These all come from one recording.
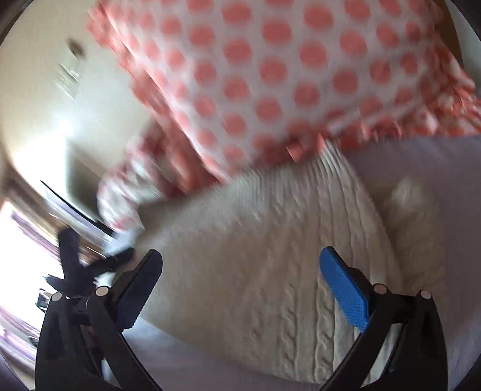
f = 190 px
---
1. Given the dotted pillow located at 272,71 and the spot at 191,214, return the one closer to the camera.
The dotted pillow located at 272,71 is closer.
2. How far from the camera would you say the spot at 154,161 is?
The camera is 0.303 metres from the spot at 154,161.
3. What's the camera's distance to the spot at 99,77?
It's roughly 0.300 metres from the lens.
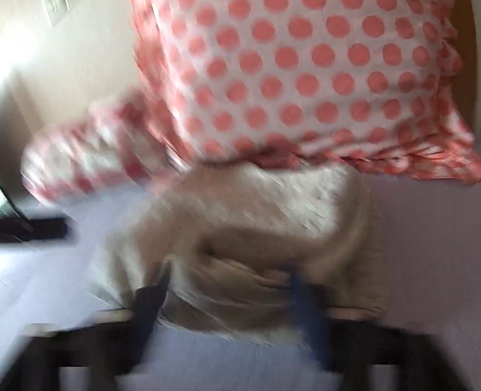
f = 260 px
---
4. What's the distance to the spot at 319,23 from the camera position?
Around 0.244 metres.
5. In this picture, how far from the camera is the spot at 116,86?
0.497 metres from the camera.
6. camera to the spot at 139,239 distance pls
Roughly 0.216 metres.
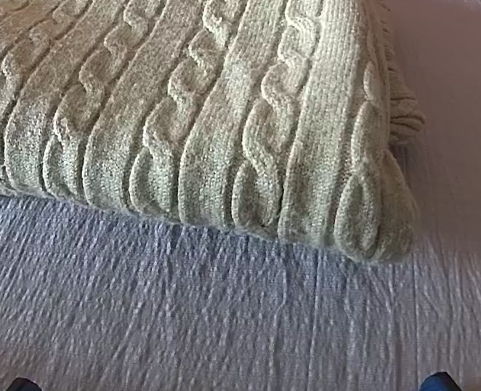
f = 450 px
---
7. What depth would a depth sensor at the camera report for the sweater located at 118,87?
I'd say 0.126 metres.
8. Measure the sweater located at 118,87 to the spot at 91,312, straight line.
~0.067 metres
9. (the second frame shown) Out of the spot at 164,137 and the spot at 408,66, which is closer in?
The spot at 408,66 is the nearer one.
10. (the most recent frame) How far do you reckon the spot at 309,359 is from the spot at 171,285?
About 0.047 metres, straight-line.
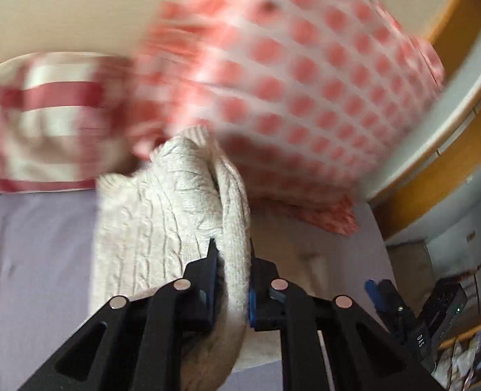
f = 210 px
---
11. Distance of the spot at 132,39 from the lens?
Roughly 0.200 metres from the viewpoint.
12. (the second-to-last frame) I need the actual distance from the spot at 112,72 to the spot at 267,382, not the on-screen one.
Looks like 0.101 metres.
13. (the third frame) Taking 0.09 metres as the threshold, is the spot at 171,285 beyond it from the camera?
yes
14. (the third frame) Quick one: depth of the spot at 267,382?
The spot at 267,382 sits about 0.113 metres away.
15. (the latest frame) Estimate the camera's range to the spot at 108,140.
Maybe 0.187 metres.
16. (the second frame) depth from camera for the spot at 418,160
About 0.298 metres.
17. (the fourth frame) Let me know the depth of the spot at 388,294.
I'd estimate 0.165 metres.
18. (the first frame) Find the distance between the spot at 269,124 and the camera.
Somewhere near 0.202 metres.
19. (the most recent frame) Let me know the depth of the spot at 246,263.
I'd estimate 0.094 metres.
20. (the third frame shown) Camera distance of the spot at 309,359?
0.118 metres.
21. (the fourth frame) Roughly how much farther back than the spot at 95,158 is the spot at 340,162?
I'd say 0.126 metres.
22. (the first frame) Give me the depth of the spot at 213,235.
Looks like 0.263 metres.
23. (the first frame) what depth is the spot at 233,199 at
0.276 metres, roughly.
